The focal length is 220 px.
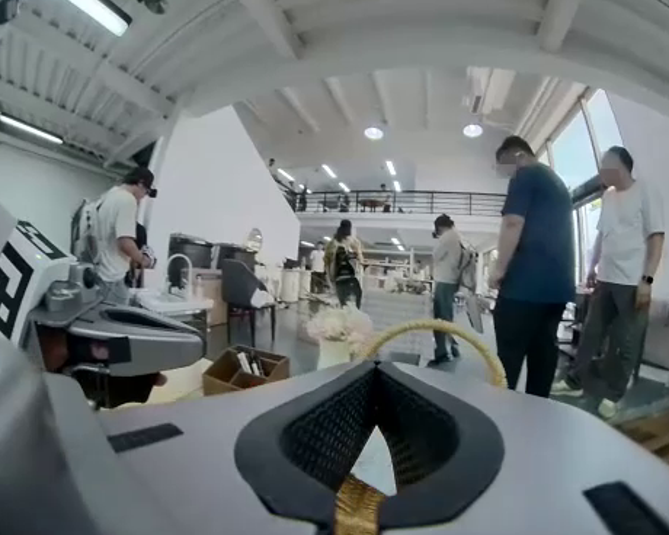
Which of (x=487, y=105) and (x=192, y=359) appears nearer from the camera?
(x=192, y=359)

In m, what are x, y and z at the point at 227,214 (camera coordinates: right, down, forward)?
(-1.587, -0.752, 3.142)

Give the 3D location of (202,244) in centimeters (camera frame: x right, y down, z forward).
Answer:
(-158.3, -24.9, 254.0)

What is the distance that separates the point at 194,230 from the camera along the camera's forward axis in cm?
253.5

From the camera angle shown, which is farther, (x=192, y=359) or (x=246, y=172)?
(x=246, y=172)

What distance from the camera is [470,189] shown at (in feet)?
16.156

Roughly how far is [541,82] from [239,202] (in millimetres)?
5461

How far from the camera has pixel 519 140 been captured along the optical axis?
0.830 m

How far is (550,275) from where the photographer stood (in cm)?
70.8

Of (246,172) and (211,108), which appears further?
(246,172)

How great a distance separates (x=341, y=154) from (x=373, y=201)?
1548mm

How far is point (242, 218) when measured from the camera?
11.373ft

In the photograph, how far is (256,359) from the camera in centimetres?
60.7

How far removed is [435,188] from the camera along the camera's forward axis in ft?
17.266

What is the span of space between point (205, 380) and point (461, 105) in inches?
217.32

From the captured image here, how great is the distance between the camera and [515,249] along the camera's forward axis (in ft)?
2.697

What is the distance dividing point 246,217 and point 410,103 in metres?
3.986

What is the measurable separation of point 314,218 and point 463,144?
4456mm

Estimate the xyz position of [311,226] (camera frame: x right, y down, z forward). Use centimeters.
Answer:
(-65.1, -115.7, 620.1)

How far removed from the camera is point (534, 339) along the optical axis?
783 mm

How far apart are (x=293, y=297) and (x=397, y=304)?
2.978 meters

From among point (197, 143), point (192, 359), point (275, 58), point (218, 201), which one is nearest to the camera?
point (192, 359)

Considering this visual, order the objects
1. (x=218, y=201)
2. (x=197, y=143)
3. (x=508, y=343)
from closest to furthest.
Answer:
(x=508, y=343) < (x=197, y=143) < (x=218, y=201)
